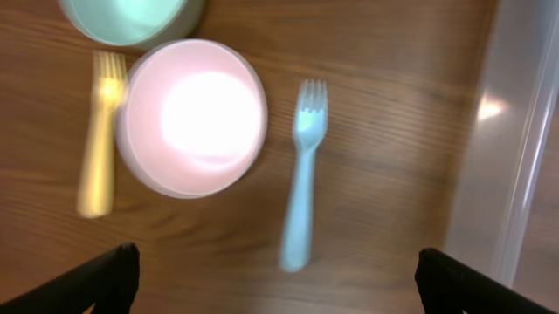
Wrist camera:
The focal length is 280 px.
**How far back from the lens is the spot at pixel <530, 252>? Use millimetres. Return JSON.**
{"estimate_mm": 213}

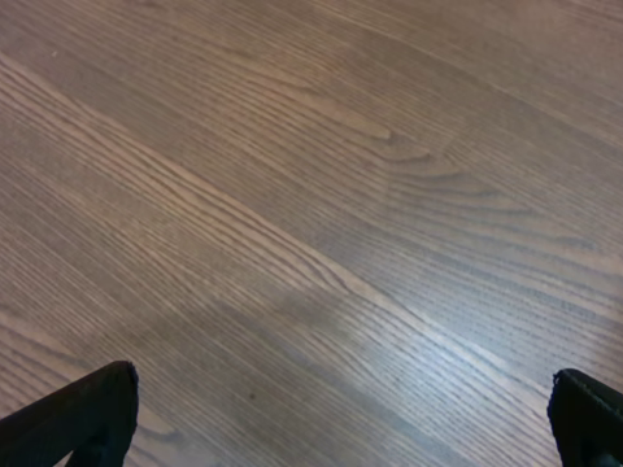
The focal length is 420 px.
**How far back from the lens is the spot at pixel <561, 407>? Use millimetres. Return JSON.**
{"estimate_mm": 87}

